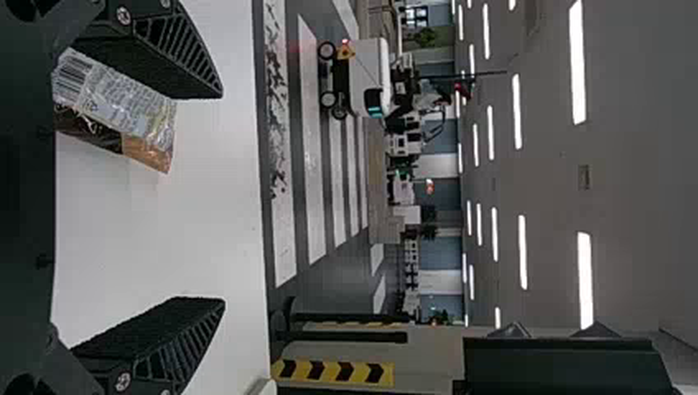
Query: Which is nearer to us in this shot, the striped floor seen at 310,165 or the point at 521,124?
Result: the striped floor seen at 310,165
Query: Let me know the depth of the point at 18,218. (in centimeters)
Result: 9.6 centimeters
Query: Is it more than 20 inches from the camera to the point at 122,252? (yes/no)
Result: no
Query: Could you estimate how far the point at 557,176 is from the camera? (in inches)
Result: 175.1 inches
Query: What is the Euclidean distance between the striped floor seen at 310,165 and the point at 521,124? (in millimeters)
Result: 4221 millimeters
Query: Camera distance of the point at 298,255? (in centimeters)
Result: 296.2 centimeters
